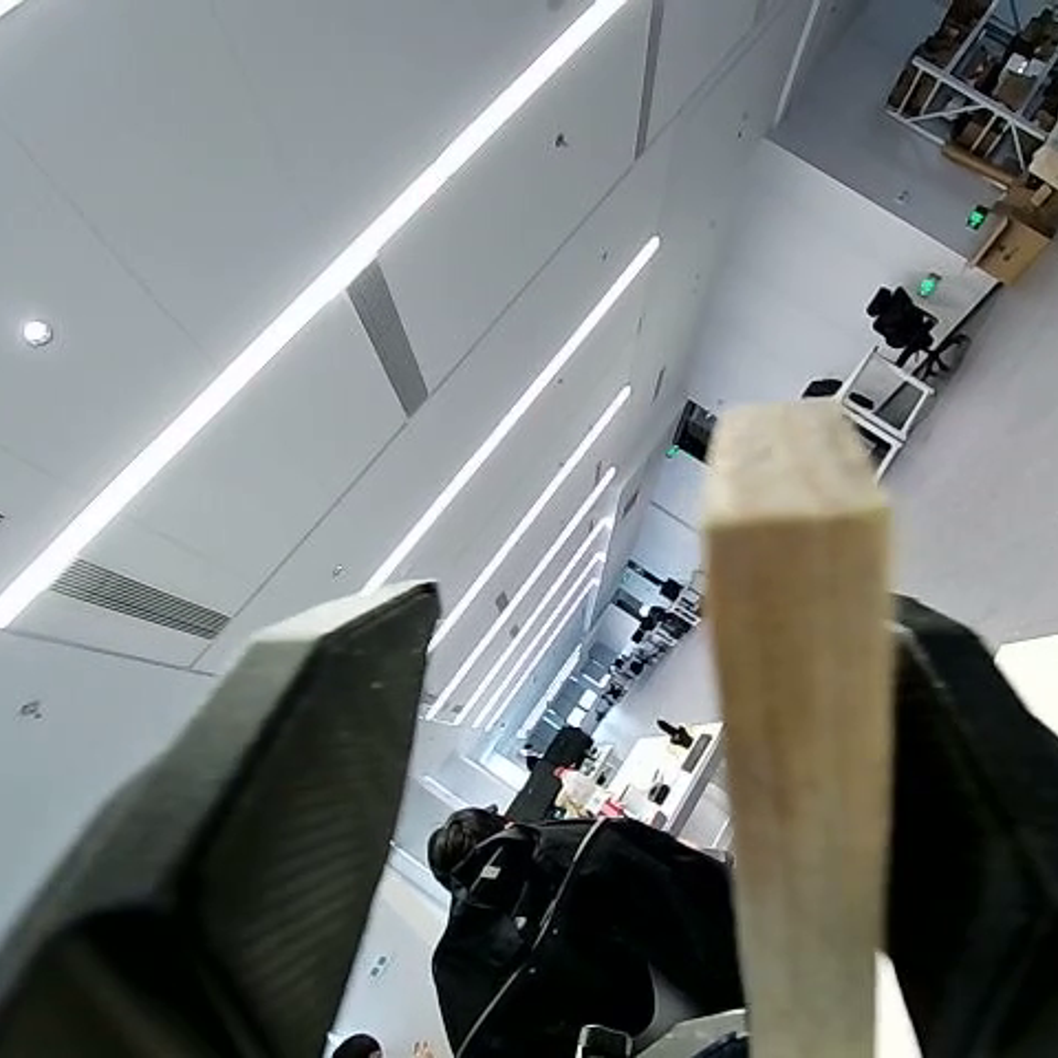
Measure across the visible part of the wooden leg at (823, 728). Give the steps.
Physical span ≈ 1.5 cm
Edges: (723, 731), (893, 727)
Span in pixels = √((893 − 723)² + (731 − 727)²) = 170 px
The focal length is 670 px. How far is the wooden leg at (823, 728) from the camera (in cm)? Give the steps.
Distance = focal length × physical span / span in pixels = 670 × 1.5 / 170 = 5.9 cm
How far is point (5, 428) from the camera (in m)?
1.728
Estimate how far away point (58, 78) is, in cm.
143.0
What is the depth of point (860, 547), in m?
0.058
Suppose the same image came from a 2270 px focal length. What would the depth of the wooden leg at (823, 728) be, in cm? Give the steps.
Distance = focal length × physical span / span in pixels = 2270 × 1.5 / 170 = 20.0 cm
